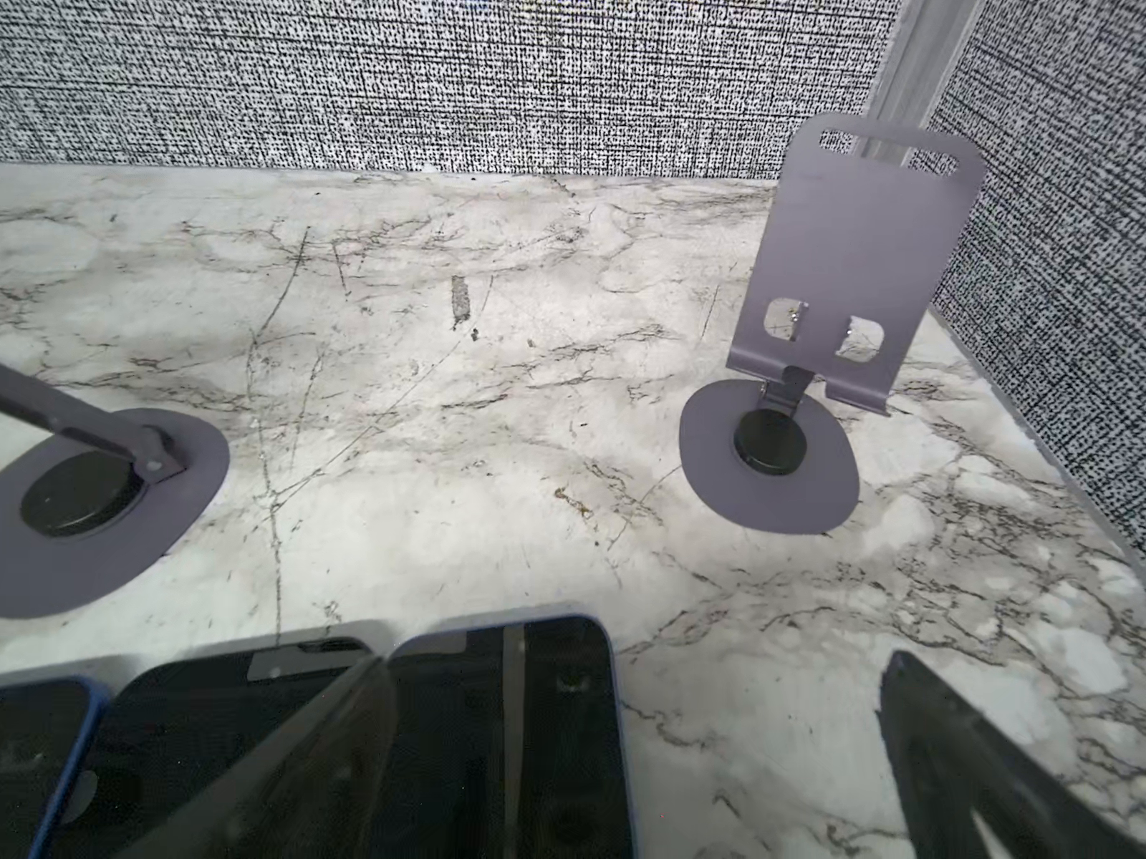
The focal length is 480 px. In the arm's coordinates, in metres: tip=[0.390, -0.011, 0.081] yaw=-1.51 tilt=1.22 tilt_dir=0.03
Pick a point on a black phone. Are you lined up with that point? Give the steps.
Black phone: pixel (197, 711)
Going straight down, the gripper lands at: (608, 752)
Offset right in the image ≈ -0.117 m
Offset up in the image ≈ 0.009 m
Image right, in the arm's axes = (cos(yaw), sin(yaw)) = (cos(-1.51), sin(-1.51)) = (0.061, -0.998)
Image up, in the arm's axes = (-sin(yaw), cos(yaw)) = (0.998, 0.061)
Move = offset right × image right + offset up × image up = -0.117 × (0.061, -0.998) + 0.009 × (0.998, 0.061) = (0.002, 0.117) m
Goal = tip + move = (0.390, -0.011) + (0.002, 0.117) = (0.392, 0.106) m
Distance to move = √(0.002² + 0.117²) = 0.117 m
Lined up (within 0.02 m)? 0.117 ≥ 0.02, so no
